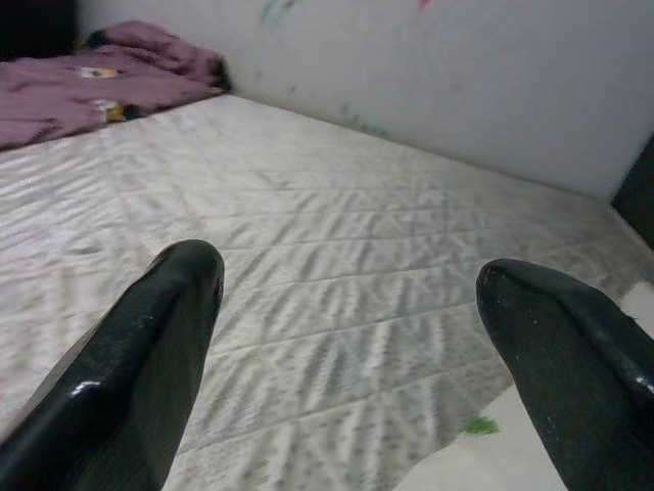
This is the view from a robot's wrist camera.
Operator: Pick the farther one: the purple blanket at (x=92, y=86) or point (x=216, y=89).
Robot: point (x=216, y=89)
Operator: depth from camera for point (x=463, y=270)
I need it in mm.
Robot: 727
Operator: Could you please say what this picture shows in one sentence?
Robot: It shows a pale quilted surface, like a mattress, seen between two black gripper fingers, with a purple cloth lying at the far left.
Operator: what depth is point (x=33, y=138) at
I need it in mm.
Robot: 802
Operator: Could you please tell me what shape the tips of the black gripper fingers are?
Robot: The tips of the gripper fingers are rounded.
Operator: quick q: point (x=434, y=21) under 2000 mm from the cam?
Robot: Yep.
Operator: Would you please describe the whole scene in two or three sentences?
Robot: Two shiny black gripper fingers reach in from the lower left and lower right over a light, quilted surface that looks like a mattress. A crumpled purple cloth lies at the far left, and a white item with a green mark is partly hidden by the right finger. Behind the surface is a pale wall with a few green and red marks on it.
